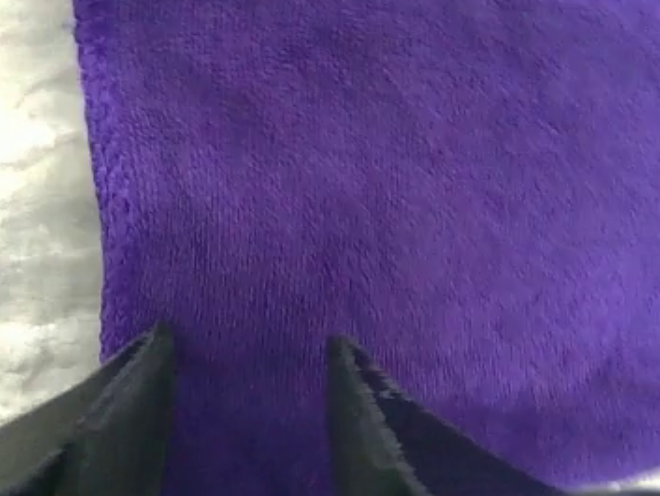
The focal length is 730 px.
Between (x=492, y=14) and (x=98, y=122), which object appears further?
(x=492, y=14)

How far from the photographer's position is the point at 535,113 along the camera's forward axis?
6.44 inches

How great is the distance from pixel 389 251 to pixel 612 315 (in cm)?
6.5

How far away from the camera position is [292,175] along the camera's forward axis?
0.148 meters

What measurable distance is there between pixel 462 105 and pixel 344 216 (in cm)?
3.4

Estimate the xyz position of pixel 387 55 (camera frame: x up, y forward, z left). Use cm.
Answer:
(3.8, 14.8, -1.1)

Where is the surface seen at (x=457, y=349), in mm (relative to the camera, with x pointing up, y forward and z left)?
(-24, 174, -30)

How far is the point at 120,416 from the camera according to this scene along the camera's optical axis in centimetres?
9.9

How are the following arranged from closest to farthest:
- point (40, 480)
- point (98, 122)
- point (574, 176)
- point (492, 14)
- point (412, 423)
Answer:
point (40, 480) → point (412, 423) → point (98, 122) → point (492, 14) → point (574, 176)

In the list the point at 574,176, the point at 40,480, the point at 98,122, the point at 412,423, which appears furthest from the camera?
the point at 574,176

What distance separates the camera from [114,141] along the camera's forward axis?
133mm

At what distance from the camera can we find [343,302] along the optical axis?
0.161 metres

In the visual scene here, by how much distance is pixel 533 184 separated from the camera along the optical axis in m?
0.169

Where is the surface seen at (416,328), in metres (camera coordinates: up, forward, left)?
(-0.018, 0.169, -0.019)

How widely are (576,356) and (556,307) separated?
0.016m

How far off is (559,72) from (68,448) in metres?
0.128

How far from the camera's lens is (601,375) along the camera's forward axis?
0.192m

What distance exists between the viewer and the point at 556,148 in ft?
0.552

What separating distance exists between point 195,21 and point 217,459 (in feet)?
0.304

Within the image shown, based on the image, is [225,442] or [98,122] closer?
[98,122]

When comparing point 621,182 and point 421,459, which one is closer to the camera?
point 421,459

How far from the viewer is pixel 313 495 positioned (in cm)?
17.2

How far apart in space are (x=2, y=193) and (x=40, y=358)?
36 millimetres
